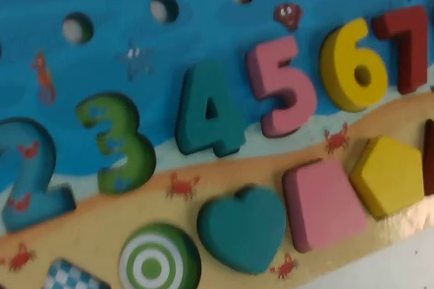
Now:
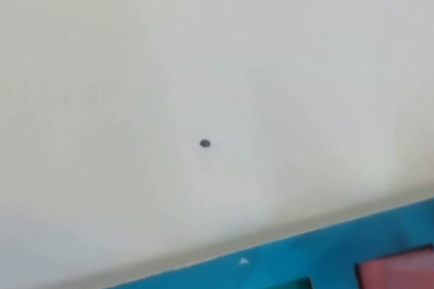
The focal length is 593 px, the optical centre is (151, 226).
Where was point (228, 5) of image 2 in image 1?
out of view
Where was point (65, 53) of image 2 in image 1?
out of view
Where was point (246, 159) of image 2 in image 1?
out of view
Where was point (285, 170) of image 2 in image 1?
out of view
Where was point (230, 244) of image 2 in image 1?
out of view
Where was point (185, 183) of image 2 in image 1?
out of view
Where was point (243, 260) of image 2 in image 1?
out of view
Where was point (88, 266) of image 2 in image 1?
out of view
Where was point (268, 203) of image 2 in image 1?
out of view
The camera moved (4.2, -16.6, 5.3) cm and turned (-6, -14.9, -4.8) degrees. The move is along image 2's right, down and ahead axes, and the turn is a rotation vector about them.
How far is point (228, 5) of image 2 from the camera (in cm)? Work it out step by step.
In image 1: out of view, so can't triangulate
Depth by eye ≈ 18.2 cm
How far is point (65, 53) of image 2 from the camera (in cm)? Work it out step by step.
In image 1: out of view, so can't triangulate
Depth by eye ≈ 17.9 cm
